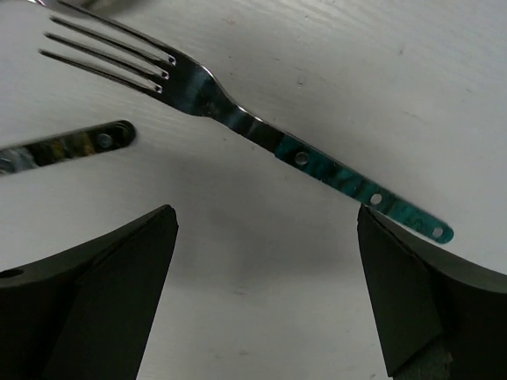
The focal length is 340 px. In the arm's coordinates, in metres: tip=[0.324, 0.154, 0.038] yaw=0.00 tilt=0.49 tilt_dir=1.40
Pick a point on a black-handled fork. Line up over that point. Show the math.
Black-handled fork: pixel (178, 82)
Going straight down, the gripper lands at: (263, 184)
Offset right in the image ≈ -0.037 m
Offset up in the image ≈ 0.052 m
Image right, in the arm's axes = (cos(yaw), sin(yaw)) = (cos(0.00), sin(0.00)) = (1.000, 0.000)
Image up, in the arm's axes = (-sin(yaw), cos(yaw)) = (0.000, 1.000)
Move = offset right × image right + offset up × image up = -0.037 × (1.000, 0.000) + 0.052 × (0.000, 1.000) = (-0.037, 0.052) m
Goal = tip + move = (0.324, 0.154) + (-0.037, 0.052) = (0.287, 0.206) m
Distance to move = √((-0.037)² + 0.052²) = 0.064 m
Already lined up (within 0.02 m)? 0.064 ≥ 0.02, so no
